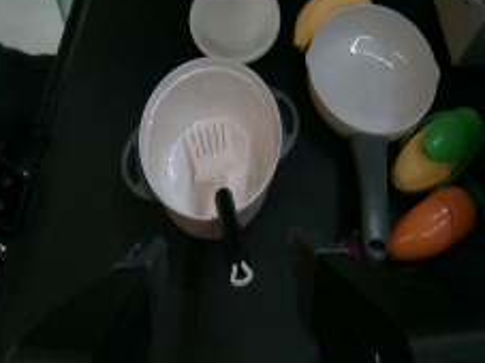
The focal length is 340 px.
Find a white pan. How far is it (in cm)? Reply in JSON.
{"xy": [372, 69], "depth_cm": 35.1}
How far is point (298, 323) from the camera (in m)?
0.282
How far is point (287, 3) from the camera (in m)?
0.406
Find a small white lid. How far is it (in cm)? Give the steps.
Pixel: (236, 16)
Edges: (189, 18), (278, 18)
Size in the image = 278 - 189 = 89 px
True size ≈ 10.4 cm
Depth = focal length × true size / size in the image = 340 × 10.4 / 89 = 39.7 cm
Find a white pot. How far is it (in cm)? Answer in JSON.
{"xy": [180, 107], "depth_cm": 31.3}
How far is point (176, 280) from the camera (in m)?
0.298
